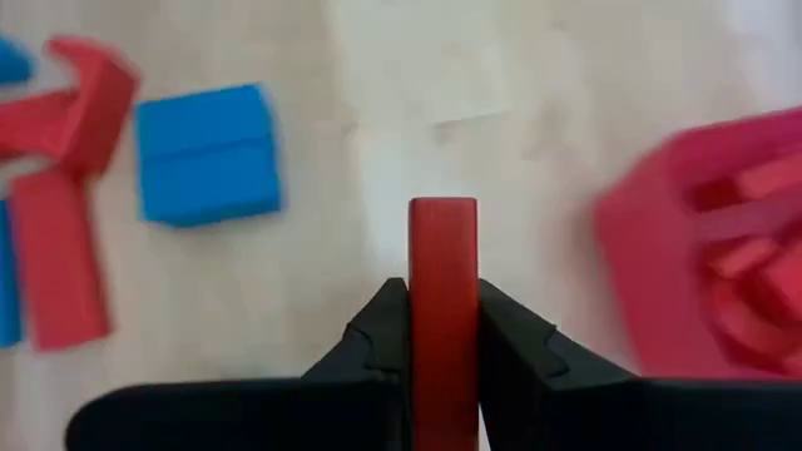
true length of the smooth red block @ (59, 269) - 3.6 inches
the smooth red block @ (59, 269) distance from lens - 7.8 inches
